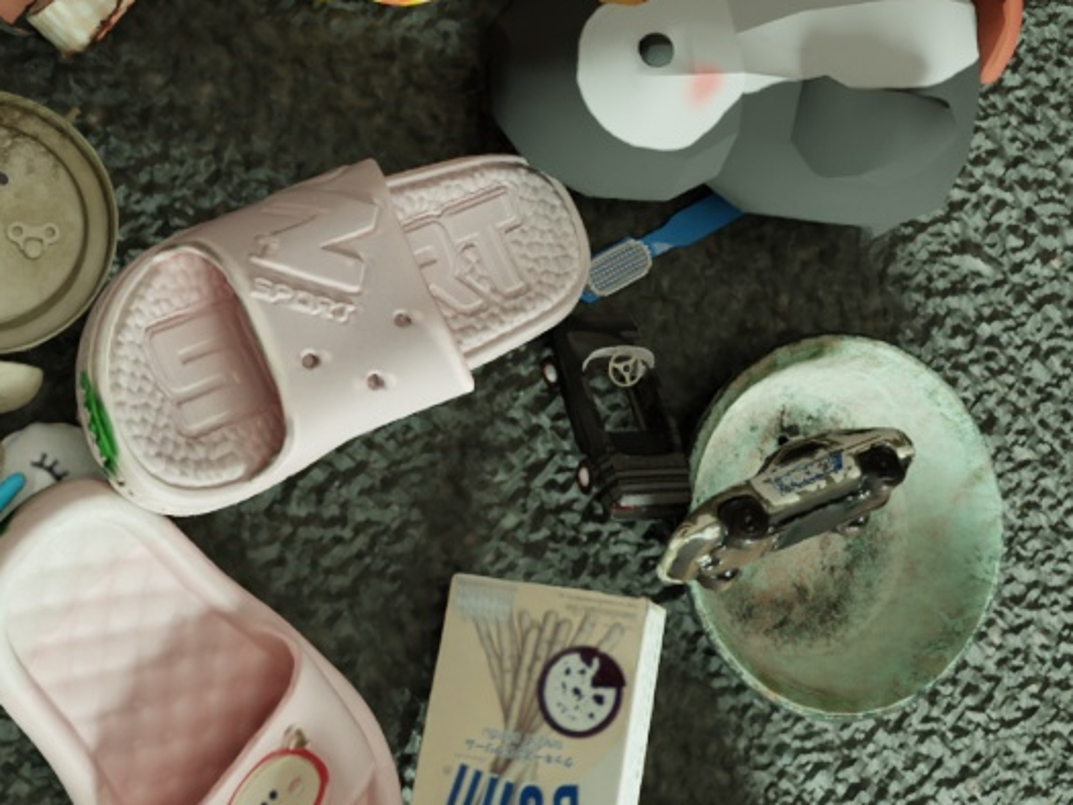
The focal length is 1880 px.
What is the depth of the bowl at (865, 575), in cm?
77.8
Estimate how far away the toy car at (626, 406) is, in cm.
73.6
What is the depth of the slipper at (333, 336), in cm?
67.2
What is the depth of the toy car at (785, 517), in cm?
72.3
